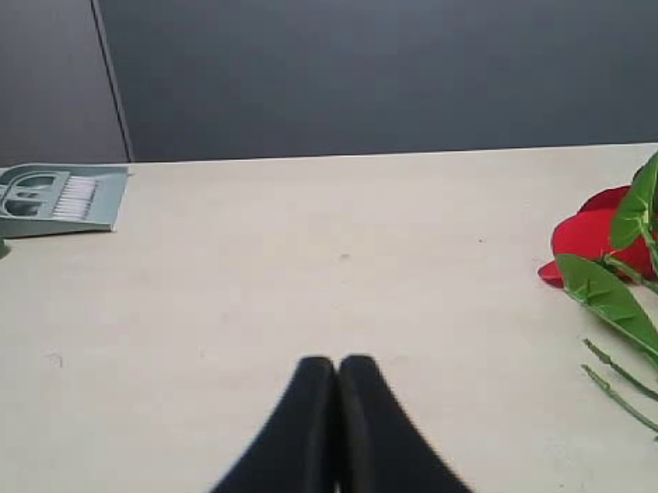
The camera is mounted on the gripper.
camera range to the point at <42, 405> (millimeters): 400
closer to camera (the dustpan @ <49, 193> vs the point at <506, 448>): point at <506, 448>
the point at <74, 343> depth value (millimeters): 448
more distant of the point at <381, 327> / the point at <7, 77>: point at <7, 77>
range to the point at <160, 108> (millimeters): 973
